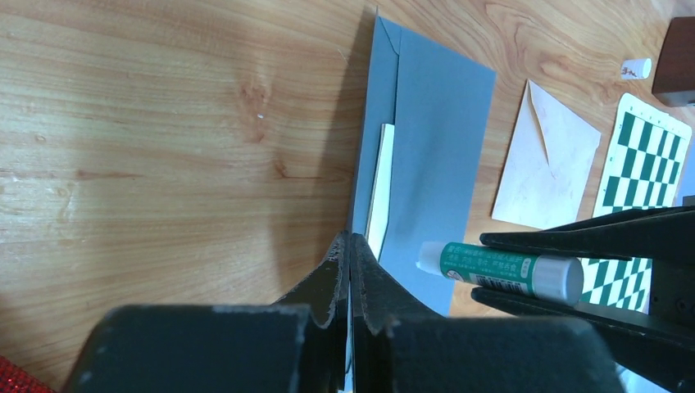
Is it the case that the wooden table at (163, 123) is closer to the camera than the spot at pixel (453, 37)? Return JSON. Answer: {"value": true}
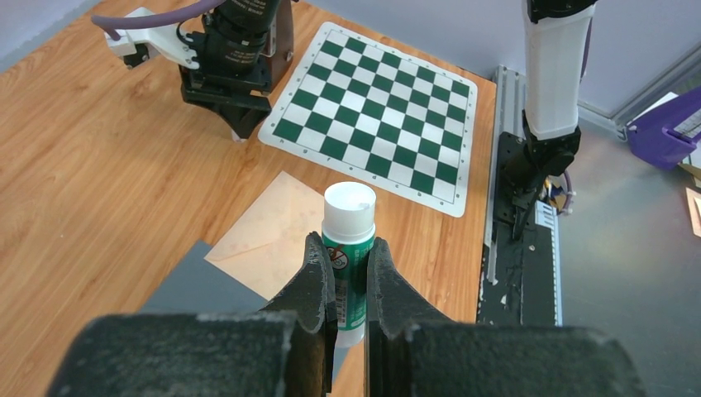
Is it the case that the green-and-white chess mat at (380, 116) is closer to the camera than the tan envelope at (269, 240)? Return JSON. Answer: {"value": false}
